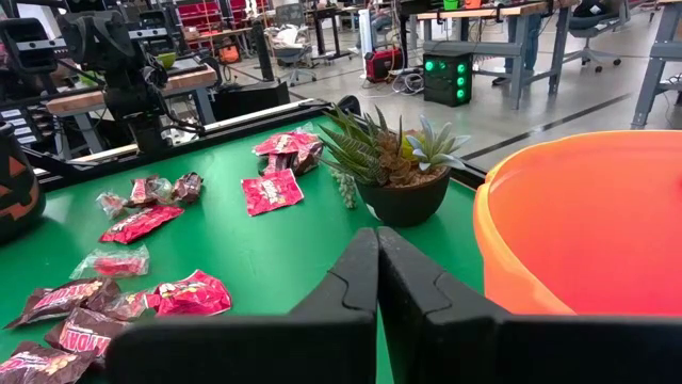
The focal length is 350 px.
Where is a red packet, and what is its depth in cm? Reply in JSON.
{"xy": [273, 192], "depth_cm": 45.9}
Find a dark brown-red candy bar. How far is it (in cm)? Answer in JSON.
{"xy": [83, 292], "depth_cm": 30.8}
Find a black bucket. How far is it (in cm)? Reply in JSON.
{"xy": [22, 197], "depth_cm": 45.8}
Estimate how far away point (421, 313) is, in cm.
6.3
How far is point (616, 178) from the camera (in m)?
0.19
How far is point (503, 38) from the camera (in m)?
3.35
